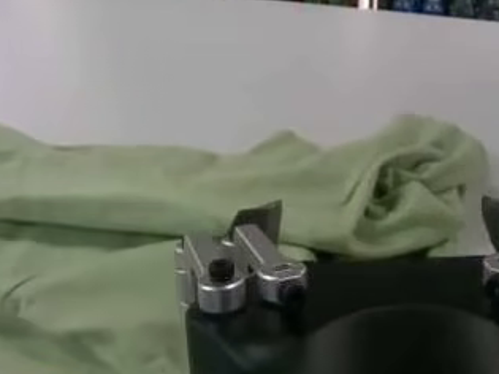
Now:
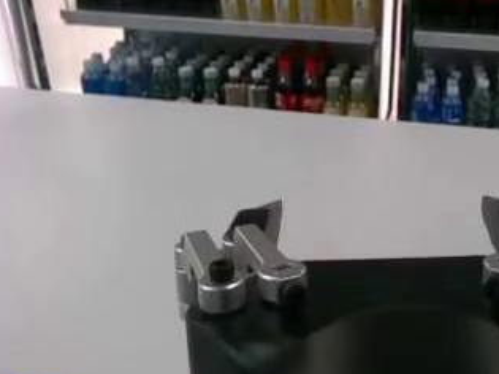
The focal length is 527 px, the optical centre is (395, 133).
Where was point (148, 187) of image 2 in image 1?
[109, 75]
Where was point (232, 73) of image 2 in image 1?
out of view
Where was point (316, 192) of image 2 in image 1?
[288, 81]
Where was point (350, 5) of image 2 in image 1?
out of view
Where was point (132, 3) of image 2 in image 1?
out of view
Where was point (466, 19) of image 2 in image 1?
out of view
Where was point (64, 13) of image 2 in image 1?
out of view
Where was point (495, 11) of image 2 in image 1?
out of view
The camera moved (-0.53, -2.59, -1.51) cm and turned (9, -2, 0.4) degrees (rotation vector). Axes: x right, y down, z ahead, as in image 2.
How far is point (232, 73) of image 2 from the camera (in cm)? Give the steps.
Match in image 1: out of view, so can't triangulate
Depth ≈ 148.7 cm
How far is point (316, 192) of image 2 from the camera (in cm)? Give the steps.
Match in image 1: (288, 81)
Lens distortion: small
Without the rotation = (288, 81) rotated by (-9, 2, -0.4) degrees = (307, 165)
Parallax in y = 165 - 192 = -27 px
Pixels from centre = 165 - 133 = 32 px
Depth = (focal length × move down - pixels from centre × move ahead) / parallax = (527 × (-2.59) - 32 × (-1.51)) / (-27) = (-1364.93 - (-48.32)) / (-27) = -1316.61 / (-27) = 48.8 cm
